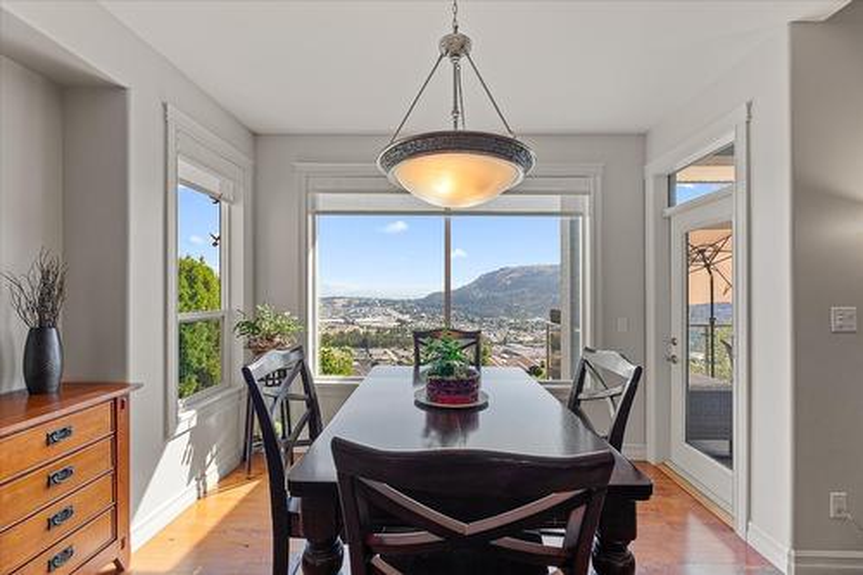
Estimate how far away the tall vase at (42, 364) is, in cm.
201.8
